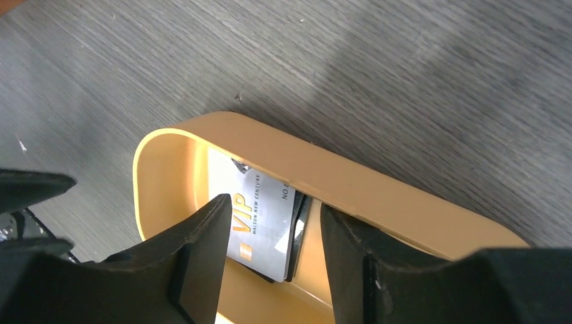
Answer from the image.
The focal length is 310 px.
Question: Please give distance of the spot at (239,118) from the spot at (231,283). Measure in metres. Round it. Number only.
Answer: 0.10

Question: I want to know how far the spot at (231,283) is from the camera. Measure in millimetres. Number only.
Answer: 179

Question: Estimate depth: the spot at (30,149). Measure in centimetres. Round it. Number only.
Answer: 29

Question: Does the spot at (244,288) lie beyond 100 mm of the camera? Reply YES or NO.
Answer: YES

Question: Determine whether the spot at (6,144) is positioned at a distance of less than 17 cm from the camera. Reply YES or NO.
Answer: NO

